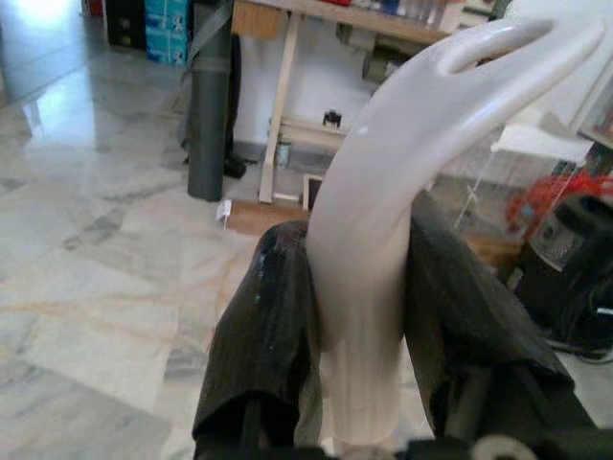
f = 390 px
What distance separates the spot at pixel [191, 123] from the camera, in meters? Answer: 1.261
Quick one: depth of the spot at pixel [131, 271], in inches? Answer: 40.5
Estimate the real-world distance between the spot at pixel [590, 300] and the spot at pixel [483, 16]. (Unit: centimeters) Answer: 88.1
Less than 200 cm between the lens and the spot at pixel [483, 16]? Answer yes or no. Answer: yes
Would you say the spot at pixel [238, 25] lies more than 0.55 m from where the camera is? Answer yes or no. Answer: yes
